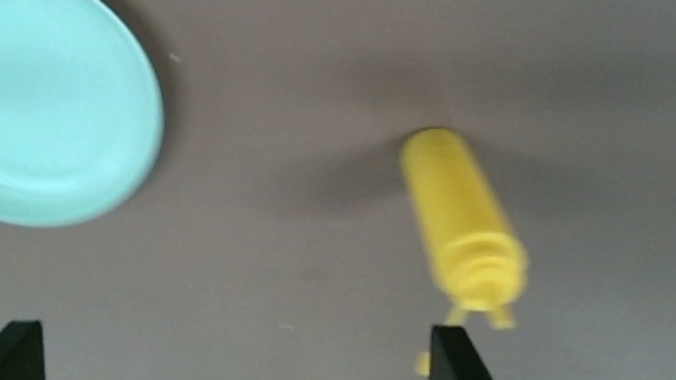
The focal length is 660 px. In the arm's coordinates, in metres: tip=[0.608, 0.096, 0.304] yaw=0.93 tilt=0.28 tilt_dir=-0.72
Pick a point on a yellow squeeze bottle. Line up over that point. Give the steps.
Yellow squeeze bottle: pixel (478, 258)
Spot straight below the gripper: (276, 13)
Error right in the image ~ 0.111 m
Error up in the image ~ -0.098 m
Image right, in the arm's axes = (cos(yaw), sin(yaw)) = (cos(0.93), sin(0.93)) = (0.598, 0.802)
Image up, in the arm's axes = (-sin(yaw), cos(yaw)) = (-0.802, 0.598)
Move = error right * image right + error up * image up = 0.111 * (0.598, 0.802) + (-0.098) * (-0.802, 0.598) = (0.145, 0.030) m
New position = tip + move = (0.608, 0.096) + (0.145, 0.030) = (0.753, 0.126) m
Distance to move = sqrt(0.145**2 + 0.030**2) = 0.148 m
Lined up to begin with (within 0.02 m)? 0.148 >= 0.02, so no
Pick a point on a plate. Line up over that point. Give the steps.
Plate: pixel (14, 89)
Spot straight below the gripper: (276, 13)
Error right in the image ~ -0.188 m
Error up in the image ~ -0.053 m
Image right, in the arm's axes = (cos(yaw), sin(yaw)) = (cos(0.93), sin(0.93)) = (0.598, 0.802)
Image up, in the arm's axes = (-sin(yaw), cos(yaw)) = (-0.802, 0.598)
Move = error right * image right + error up * image up = -0.188 * (0.598, 0.802) + (-0.053) * (-0.802, 0.598) = (-0.070, -0.182) m
New position = tip + move = (0.608, 0.096) + (-0.070, -0.182) = (0.538, -0.086) m
Distance to move = sqrt((-0.070)**2 + (-0.182)**2) = 0.195 m
Lined up to begin with (within 0.02 m)? 0.195 >= 0.02, so no
